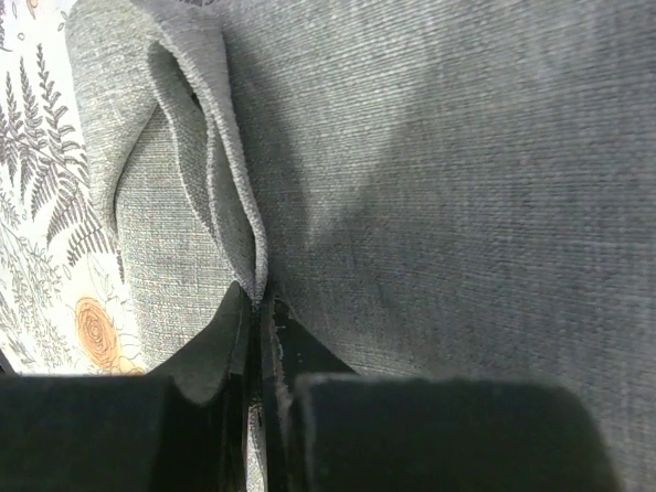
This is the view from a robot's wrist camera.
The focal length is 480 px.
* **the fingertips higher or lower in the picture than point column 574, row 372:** higher
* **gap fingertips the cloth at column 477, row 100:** 84 millimeters
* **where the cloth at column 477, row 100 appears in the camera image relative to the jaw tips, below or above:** above
